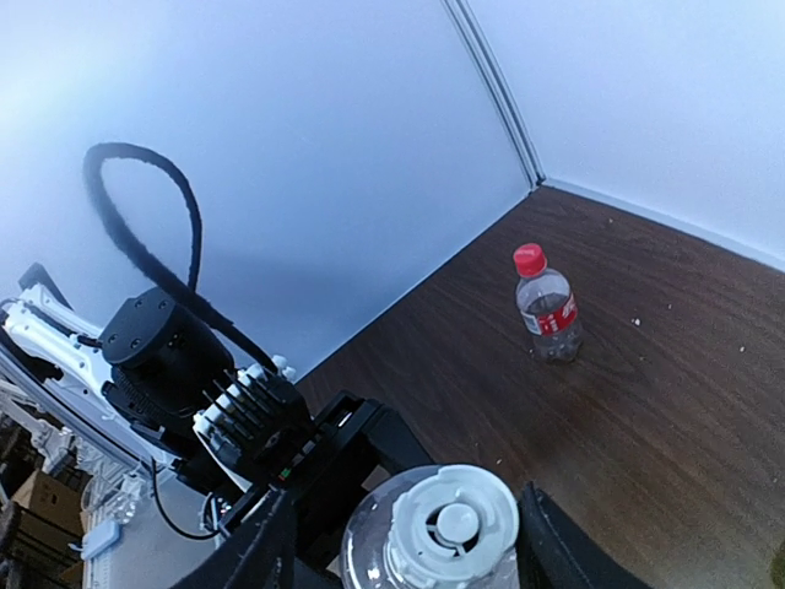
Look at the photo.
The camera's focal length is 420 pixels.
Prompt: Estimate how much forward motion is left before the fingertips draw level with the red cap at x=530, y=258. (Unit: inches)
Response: Around 12.2 in to go.

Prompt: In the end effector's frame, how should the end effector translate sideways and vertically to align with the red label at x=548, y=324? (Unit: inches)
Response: Move 6.2 in right and 4.5 in down.

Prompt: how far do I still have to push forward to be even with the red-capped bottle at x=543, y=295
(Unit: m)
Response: 0.314 m ahead.

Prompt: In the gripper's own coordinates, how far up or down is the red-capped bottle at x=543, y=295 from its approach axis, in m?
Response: Shift 0.081 m down.

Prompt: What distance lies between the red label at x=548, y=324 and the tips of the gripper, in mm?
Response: Around 369 mm to the red label at x=548, y=324.

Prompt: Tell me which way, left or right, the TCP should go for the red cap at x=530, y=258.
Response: For the red cap at x=530, y=258, it's right.

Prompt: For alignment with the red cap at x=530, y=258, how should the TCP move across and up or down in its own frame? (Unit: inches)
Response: Shift 5.0 in right and 1.6 in down.

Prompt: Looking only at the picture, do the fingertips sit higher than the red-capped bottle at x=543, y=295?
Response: No.

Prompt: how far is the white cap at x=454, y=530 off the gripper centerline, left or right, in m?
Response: It comes to 0.011 m right.

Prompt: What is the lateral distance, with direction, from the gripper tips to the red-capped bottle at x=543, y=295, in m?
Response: I'd say 0.147 m right.

